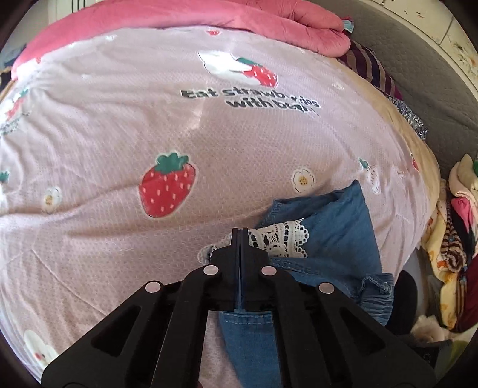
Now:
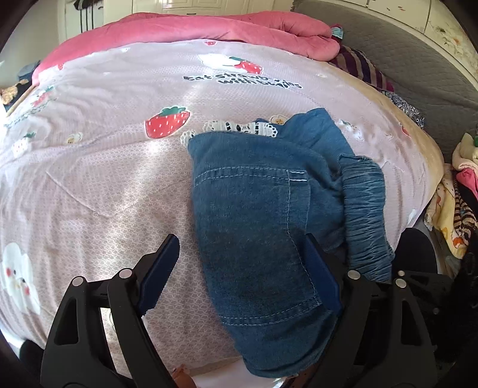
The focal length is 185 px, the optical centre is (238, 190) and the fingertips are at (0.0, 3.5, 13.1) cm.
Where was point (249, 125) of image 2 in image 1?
[278, 233]
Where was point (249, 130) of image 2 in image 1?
[278, 242]
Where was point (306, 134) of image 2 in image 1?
[337, 228]
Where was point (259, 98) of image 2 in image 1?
[279, 136]
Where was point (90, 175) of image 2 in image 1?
[88, 270]
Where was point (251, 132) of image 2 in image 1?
[281, 249]
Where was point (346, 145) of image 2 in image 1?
[372, 239]
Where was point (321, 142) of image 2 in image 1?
[349, 235]
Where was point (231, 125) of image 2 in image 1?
[256, 236]
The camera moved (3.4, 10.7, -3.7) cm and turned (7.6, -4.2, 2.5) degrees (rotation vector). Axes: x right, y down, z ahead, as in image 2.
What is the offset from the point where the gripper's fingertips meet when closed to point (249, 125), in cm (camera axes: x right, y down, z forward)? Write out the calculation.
In image 1: (278, 233)
Lens distortion: small
Without the rotation = (278, 233) rotated by (-7.6, 4.2, -2.5) degrees = (297, 259)
Shift in y = 259 - 125 = 134 px
Pixels from centre = 259 - 190 = 69 px
Depth = (focal length * move down - pixels from centre * move ahead) / shift = (185 * 10.7 - 69 * (-3.7)) / 134 = (1979.5 - (-255.3)) / 134 = 2234.8 / 134 = 16.7 cm
Right of the camera ≈ 1.0 cm
Down from the camera ≈ -6.1 cm
Offset = (right, down, depth) - fingertips = (1.0, -6.1, 16.7) - (0.0, 3.5, 13.1) = (1.0, -9.6, 3.6) cm
Would the fingertips close on that exact spot? no
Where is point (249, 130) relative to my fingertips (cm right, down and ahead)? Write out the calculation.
In image 1: (278, 242)
Lens distortion: small
Without the rotation = (278, 242) rotated by (-7.6, 4.2, -2.5) degrees = (298, 269)
Shift in y = 269 - 130 = 139 px
Pixels from centre = 269 - 190 = 79 px
Depth = (focal length * move down - pixels from centre * move ahead) / shift = (185 * 10.7 - 79 * (-3.7)) / 139 = (1979.5 - (-292.3)) / 139 = 2271.8 / 139 = 16.3 cm
Right of the camera ≈ 1.0 cm
Down from the camera ≈ -5.5 cm
Offset = (right, down, depth) - fingertips = (1.0, -5.5, 16.3) - (0.0, 3.5, 13.1) = (1.0, -9.0, 3.2) cm
Would the fingertips close on that exact spot? no
